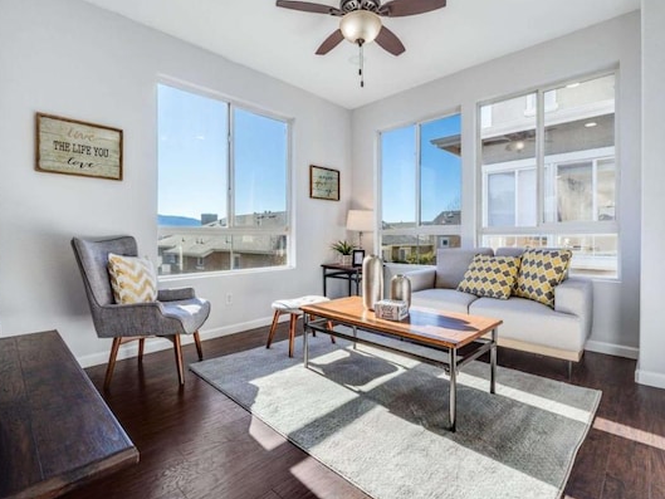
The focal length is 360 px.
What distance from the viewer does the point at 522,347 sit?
108 inches

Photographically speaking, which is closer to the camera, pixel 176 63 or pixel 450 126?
pixel 176 63

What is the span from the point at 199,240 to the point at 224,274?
16.6 inches

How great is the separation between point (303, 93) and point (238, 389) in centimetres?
351

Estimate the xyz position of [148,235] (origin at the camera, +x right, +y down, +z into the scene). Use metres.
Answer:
(-1.61, -0.12, 3.20)

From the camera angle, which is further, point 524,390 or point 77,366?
point 524,390

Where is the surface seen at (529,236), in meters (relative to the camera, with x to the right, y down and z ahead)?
(2.00, -0.13, 3.55)

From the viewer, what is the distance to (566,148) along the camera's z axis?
332 centimetres

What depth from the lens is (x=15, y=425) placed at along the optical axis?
0.89 metres

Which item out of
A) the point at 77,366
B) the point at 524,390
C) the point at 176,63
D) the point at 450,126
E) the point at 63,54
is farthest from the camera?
the point at 450,126

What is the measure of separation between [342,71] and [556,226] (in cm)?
271

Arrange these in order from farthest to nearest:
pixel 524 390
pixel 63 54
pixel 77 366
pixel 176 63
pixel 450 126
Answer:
pixel 450 126 > pixel 176 63 > pixel 63 54 > pixel 524 390 > pixel 77 366

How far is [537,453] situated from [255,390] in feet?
5.33

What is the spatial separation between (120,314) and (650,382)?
3596 mm

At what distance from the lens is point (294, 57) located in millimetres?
3603

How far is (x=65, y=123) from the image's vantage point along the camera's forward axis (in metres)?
2.73

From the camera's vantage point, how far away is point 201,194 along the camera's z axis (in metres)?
3.64

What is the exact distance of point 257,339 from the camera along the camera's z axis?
3468 mm

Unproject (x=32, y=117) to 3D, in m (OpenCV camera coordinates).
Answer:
(-2.13, -0.94, 2.60)

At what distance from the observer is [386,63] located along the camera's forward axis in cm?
370

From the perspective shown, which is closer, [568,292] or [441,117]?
[568,292]

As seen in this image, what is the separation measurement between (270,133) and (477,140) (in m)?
2.34

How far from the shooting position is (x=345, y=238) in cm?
500
